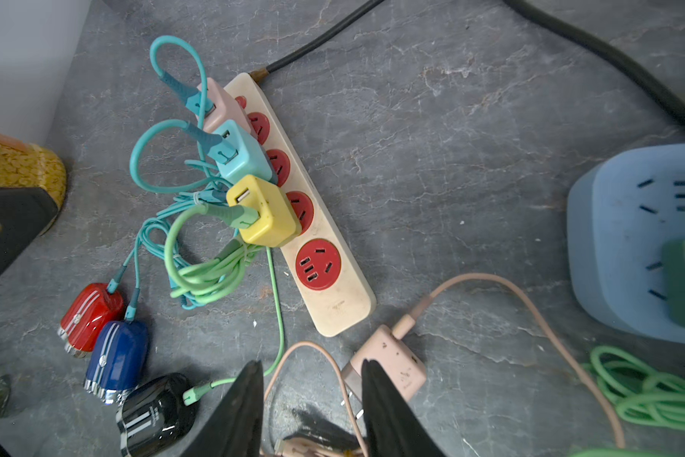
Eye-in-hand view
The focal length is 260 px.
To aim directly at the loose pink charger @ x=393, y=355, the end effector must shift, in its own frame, down.
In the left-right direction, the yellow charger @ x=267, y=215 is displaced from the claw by 29 millimetres to the left.
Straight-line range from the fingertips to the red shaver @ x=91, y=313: 302 millimetres.
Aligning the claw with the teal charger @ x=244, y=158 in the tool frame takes 47 millimetres to the left and 49 millimetres up.
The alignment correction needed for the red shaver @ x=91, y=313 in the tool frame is 240 millimetres to the left and 113 millimetres down.
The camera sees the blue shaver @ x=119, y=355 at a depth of 254 millimetres.
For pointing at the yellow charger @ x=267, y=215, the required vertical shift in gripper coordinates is up.
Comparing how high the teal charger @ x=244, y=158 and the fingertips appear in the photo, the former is higher.
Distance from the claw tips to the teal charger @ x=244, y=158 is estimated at 133 millimetres.
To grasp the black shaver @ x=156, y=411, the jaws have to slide left.
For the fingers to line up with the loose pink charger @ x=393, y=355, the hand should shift 53 millimetres to the right.
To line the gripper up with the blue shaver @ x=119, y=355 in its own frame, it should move 192 millimetres to the left and 132 millimetres down.
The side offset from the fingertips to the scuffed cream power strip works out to 20 millimetres to the right.
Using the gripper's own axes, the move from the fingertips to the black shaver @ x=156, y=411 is 137 millimetres to the left, 146 millimetres down and 70 millimetres forward.
